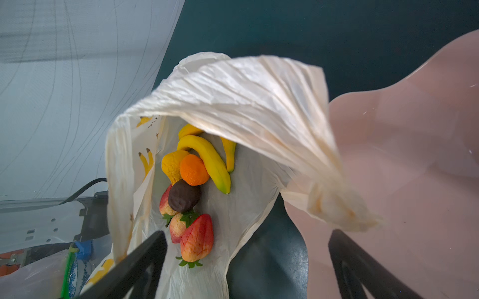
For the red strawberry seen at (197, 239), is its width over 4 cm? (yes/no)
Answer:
yes
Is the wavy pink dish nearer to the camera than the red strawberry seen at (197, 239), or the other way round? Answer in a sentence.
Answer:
Of the two, the red strawberry seen at (197, 239) and the wavy pink dish, the one nearest the camera is the wavy pink dish.
